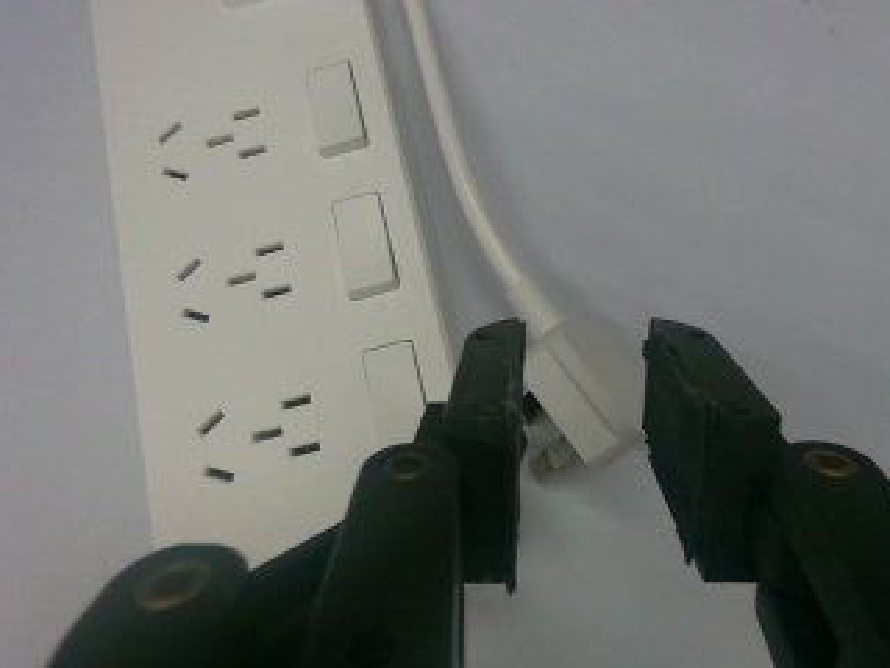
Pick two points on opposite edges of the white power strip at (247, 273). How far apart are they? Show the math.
True size ~ 8.6 cm
Endpoints: (127, 287), (428, 253)
Apparent size = sqrt((428 - 127)**2 + (287 - 253)**2) = 303 px
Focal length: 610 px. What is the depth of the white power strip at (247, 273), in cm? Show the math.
Depth = focal length * true size / apparent size = 610 * 8.6 / 303 = 17.3 cm
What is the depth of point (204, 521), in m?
0.154
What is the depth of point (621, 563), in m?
0.168
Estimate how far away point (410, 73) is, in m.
0.201
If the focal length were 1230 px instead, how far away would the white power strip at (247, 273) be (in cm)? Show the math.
Depth = focal length * true size / apparent size = 1230 * 8.6 / 303 = 34.9 cm
